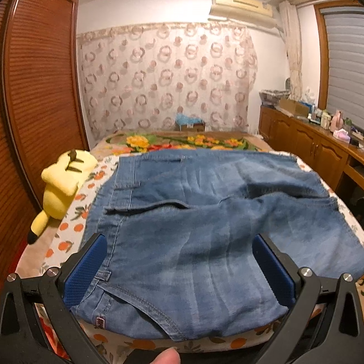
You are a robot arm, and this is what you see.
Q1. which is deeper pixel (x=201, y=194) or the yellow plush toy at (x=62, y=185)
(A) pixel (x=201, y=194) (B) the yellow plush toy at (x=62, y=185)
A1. B

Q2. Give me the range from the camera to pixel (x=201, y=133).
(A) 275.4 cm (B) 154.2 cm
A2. B

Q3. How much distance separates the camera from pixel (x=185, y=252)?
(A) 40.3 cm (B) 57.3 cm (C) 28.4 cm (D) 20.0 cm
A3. D

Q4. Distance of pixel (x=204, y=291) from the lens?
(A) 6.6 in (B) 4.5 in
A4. A

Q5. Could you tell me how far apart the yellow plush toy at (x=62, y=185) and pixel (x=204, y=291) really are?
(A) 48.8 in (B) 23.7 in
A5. B

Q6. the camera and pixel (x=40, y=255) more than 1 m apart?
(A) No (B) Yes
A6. A

